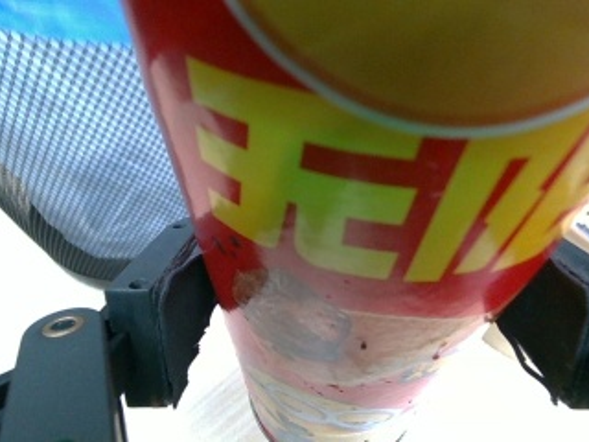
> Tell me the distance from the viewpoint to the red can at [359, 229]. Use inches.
1.9 inches
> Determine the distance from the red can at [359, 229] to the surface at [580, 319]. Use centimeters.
5.4 centimeters
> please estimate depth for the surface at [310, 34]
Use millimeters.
33 millimeters
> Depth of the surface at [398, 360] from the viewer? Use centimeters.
6.9 centimeters
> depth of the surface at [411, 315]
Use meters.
0.060 meters
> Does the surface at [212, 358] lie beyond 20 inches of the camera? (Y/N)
N
